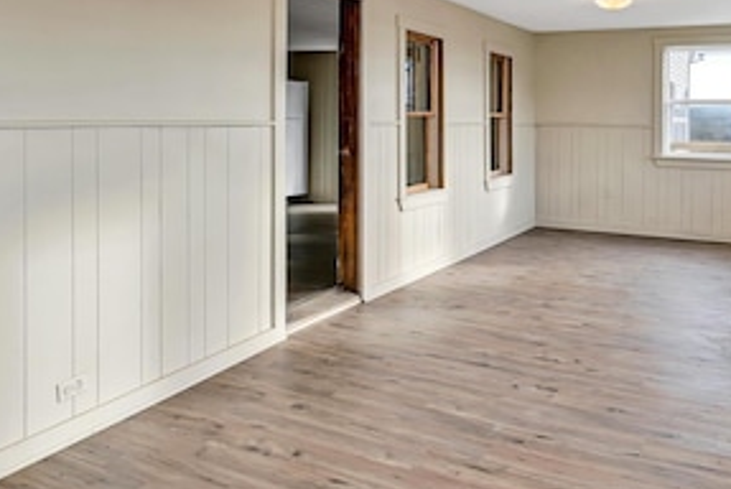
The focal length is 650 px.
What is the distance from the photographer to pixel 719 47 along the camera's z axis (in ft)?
20.3

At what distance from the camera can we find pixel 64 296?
9.47 ft

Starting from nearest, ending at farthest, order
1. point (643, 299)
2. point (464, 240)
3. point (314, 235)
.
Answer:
point (643, 299), point (464, 240), point (314, 235)

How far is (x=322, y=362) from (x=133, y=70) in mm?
1771

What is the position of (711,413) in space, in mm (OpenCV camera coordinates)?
(1560, 747, 2859)

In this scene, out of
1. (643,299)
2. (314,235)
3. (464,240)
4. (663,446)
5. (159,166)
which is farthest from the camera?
(314,235)

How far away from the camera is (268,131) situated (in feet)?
12.3

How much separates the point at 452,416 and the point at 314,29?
17.9ft

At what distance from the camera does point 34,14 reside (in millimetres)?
2583

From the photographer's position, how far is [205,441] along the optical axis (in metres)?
2.96

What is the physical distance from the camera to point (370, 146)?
15.1 ft

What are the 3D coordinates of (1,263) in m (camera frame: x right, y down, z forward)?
(-1.27, 0.03, 2.65)

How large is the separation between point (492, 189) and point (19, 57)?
4.75 m

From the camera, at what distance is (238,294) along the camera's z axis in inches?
148

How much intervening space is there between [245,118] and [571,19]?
402cm

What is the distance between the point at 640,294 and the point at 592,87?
3149 mm

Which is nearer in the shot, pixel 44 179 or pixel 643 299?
pixel 44 179

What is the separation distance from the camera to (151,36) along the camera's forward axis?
3012 mm

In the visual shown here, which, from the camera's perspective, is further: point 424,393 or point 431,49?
point 431,49

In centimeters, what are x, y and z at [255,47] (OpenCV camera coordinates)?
(-58, -109, 355)

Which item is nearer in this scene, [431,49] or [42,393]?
[42,393]

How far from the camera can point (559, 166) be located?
24.2 ft

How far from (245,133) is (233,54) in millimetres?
431
